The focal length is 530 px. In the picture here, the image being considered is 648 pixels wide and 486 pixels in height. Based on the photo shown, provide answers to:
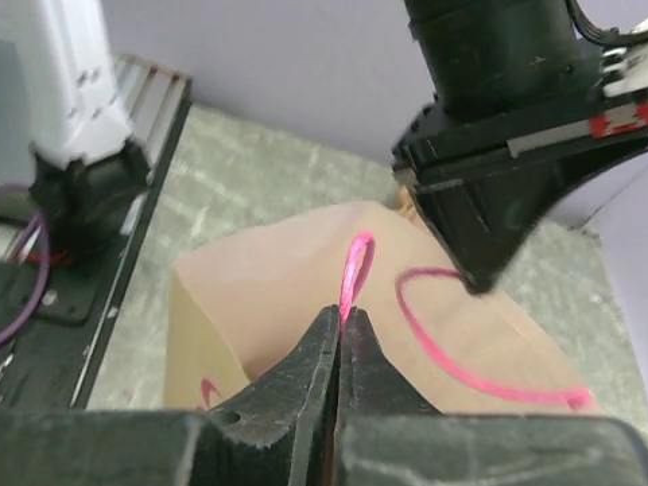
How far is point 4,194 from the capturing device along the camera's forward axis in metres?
0.560

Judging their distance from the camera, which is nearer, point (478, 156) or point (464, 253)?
point (478, 156)

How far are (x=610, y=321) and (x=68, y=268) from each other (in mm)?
745

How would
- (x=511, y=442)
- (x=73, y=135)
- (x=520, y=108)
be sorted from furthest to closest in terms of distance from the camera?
(x=73, y=135), (x=520, y=108), (x=511, y=442)

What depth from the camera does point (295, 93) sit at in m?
0.764

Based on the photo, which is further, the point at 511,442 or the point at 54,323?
the point at 54,323

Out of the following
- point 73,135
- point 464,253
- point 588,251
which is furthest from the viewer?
point 588,251

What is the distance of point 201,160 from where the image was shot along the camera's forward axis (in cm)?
68.9

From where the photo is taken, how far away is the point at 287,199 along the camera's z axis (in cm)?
70.0

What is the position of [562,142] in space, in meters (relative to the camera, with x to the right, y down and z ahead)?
(0.087, -0.037, 0.187)

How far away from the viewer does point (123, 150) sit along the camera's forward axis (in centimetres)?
46.6

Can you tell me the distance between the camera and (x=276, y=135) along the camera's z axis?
76.5cm

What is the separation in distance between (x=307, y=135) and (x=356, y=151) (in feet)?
0.264

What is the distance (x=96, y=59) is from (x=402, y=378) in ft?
1.301

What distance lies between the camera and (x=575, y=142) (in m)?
0.185

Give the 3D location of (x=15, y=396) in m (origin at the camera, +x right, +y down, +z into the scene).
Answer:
(-0.261, 0.131, 0.461)

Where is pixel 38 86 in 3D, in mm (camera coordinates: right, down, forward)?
(-210, -115, 407)

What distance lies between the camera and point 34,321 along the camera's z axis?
0.502m

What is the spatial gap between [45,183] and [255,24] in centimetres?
35.7

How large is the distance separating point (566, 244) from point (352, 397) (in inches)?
34.53

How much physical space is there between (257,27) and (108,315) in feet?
1.325

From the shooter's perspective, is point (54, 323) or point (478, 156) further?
point (54, 323)

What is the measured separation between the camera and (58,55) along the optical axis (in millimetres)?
384
